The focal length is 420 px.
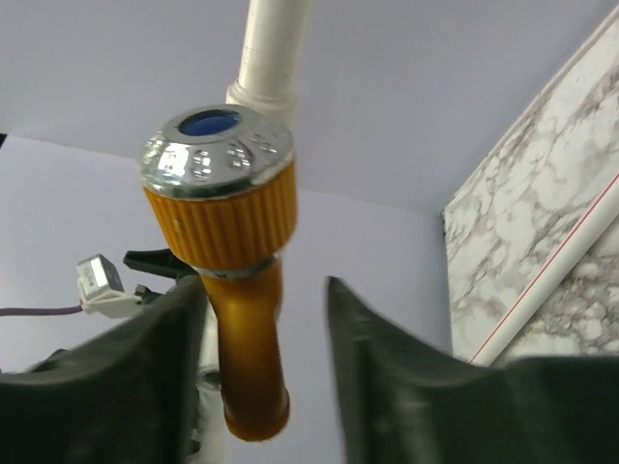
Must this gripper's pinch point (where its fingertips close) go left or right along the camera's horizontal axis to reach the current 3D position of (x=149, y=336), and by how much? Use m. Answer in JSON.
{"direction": "left", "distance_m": 0.019}

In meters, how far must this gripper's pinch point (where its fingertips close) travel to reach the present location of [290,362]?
0.618

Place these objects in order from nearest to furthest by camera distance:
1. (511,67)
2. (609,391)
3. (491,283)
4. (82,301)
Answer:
(609,391)
(82,301)
(511,67)
(491,283)

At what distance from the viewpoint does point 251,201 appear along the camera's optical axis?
89 mm

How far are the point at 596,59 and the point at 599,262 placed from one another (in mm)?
261

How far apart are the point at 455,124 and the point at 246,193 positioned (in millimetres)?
704

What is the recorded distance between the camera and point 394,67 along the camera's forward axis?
636 mm

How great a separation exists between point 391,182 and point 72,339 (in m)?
0.661

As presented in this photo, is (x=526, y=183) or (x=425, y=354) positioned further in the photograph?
(x=526, y=183)

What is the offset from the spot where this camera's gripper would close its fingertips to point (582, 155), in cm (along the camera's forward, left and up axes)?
(38.4, -34.8, 11.3)

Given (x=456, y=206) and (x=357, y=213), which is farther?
(x=357, y=213)

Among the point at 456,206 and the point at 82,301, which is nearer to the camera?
the point at 82,301

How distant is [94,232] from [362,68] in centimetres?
57.0

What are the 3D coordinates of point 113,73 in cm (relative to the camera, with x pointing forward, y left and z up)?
(68.8, 33.3, 26.8)

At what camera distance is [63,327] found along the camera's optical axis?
674mm

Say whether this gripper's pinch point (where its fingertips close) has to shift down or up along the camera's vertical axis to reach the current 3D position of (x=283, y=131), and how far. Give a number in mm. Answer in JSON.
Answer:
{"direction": "up", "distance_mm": 43}

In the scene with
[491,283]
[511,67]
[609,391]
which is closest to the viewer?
[609,391]

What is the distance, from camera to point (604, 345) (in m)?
0.443

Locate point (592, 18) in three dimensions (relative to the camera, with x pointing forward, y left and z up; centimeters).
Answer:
(54.9, -35.5, 26.8)

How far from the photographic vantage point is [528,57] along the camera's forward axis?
604 mm

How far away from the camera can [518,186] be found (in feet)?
2.131

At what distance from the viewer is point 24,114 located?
2.598ft

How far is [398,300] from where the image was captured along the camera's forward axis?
2.737 ft

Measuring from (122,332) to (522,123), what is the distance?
28.25 inches

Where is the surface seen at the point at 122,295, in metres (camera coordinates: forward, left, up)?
(0.373, 0.172, -0.058)

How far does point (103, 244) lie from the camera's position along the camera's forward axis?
0.771 m

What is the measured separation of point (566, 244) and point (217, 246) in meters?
0.496
